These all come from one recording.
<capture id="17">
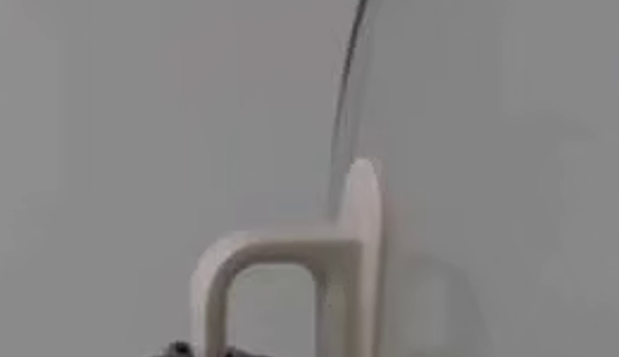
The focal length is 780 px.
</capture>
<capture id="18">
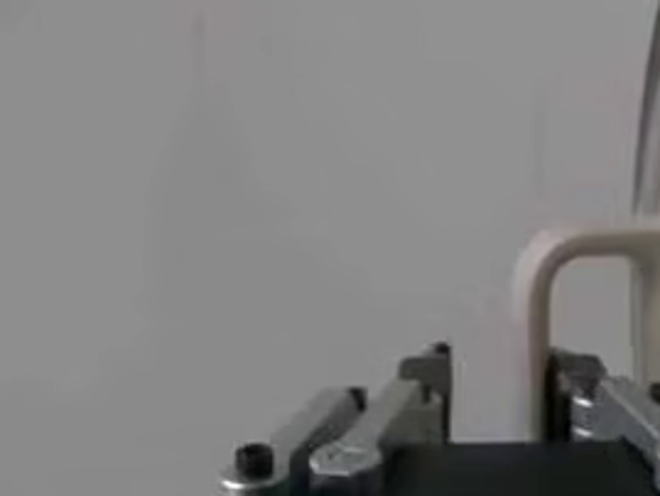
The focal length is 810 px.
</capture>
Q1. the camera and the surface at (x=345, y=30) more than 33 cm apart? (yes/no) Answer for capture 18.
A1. Yes.

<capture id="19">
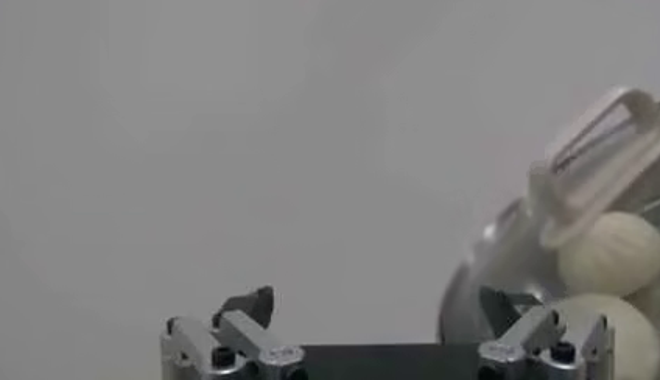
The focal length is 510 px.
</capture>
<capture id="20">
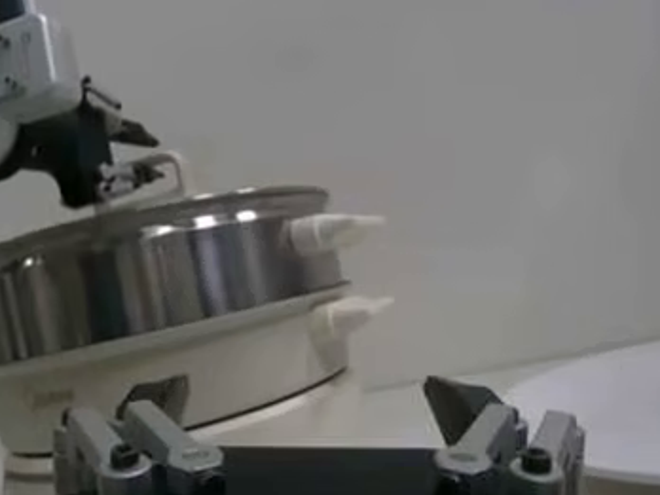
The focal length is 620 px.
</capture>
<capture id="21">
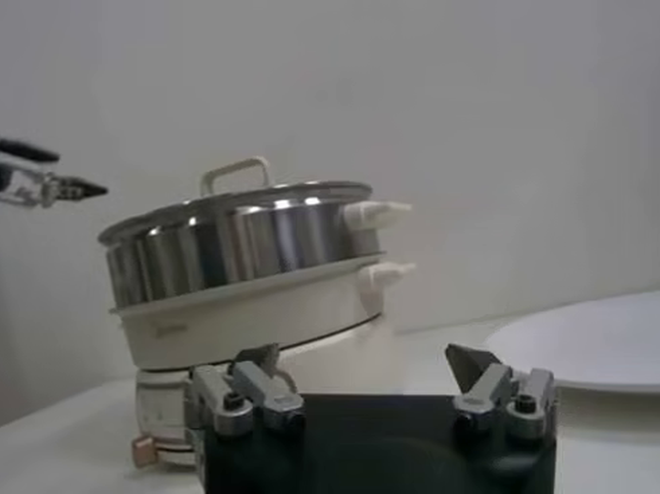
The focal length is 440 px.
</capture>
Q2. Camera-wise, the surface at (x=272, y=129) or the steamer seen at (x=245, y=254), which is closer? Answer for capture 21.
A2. It looks like the steamer seen at (x=245, y=254) is nearer.

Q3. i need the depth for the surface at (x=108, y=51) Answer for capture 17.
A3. I'd say 53.5 cm.

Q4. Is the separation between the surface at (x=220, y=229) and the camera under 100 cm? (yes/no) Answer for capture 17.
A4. Yes.

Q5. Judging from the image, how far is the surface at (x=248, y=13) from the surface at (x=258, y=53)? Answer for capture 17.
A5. About 2.9 cm apart.

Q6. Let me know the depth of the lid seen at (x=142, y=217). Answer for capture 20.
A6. The camera is 37.3 cm from the lid seen at (x=142, y=217).

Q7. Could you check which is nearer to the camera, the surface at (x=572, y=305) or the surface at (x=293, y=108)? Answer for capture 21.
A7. The nearer one is the surface at (x=572, y=305).

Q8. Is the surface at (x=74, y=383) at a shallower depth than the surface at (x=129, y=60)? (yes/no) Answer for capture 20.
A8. Yes.

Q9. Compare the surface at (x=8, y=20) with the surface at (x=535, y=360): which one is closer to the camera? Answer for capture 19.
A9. The surface at (x=535, y=360), I think.

